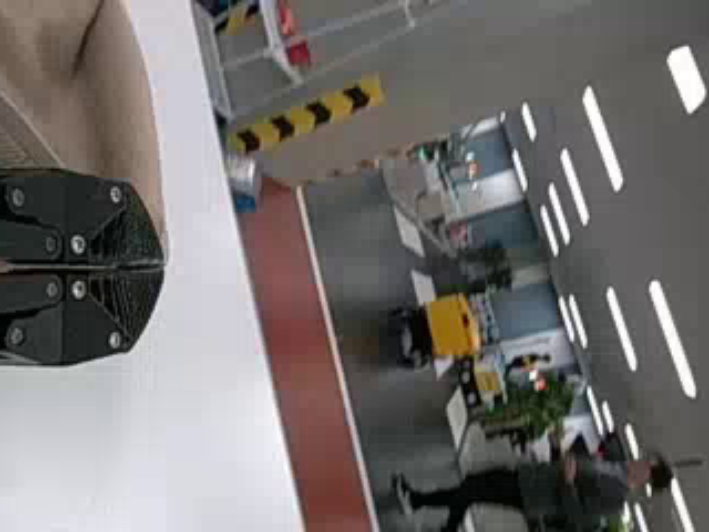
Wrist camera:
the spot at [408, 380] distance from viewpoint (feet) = 15.8
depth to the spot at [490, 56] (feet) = 6.8
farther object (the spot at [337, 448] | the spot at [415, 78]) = spot at [337, 448]
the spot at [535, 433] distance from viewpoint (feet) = 26.2
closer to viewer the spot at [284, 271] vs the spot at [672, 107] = spot at [284, 271]
